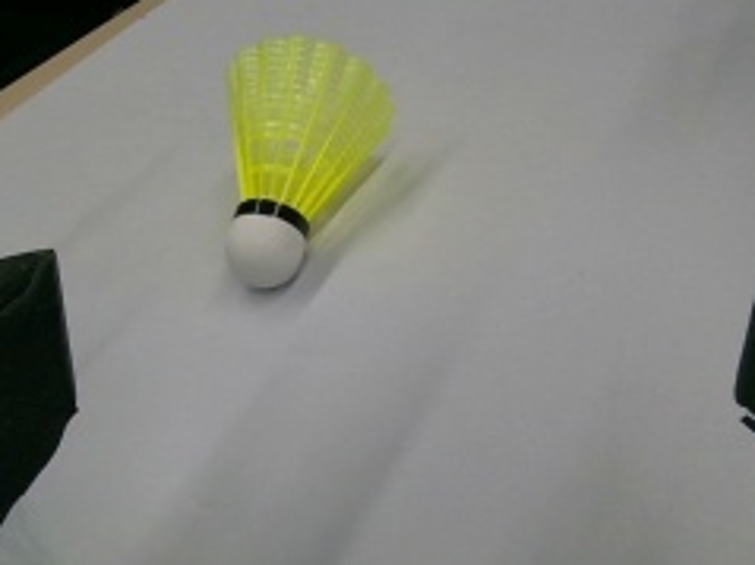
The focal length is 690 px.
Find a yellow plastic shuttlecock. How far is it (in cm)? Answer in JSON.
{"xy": [314, 105], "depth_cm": 23.5}
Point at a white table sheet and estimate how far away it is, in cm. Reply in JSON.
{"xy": [418, 452], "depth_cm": 17.7}
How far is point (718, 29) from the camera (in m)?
0.30
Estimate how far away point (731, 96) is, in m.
0.26
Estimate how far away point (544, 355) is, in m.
0.19
